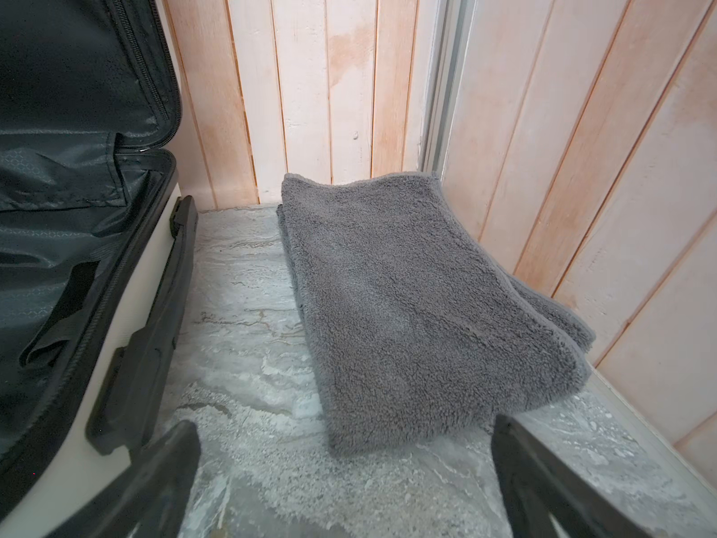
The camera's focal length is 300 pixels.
### How far would I have to move to get from the spot at (197, 335) to the spot at (42, 476) in a straight line? Measure in cm.
Around 15.9 centimetres.

### depth of the spot at (278, 147)
Measure in cm.
Around 43.9 centimetres.

### Depth to the spot at (42, 476), please. Measure in cm.
Around 9.5 centimetres.

### The spot at (529, 457) — depth? Measure in cm.
Around 8.0 centimetres.

### From this vantage point, how far off is the spot at (150, 453)? Measure in cm.
Around 7.6 centimetres.

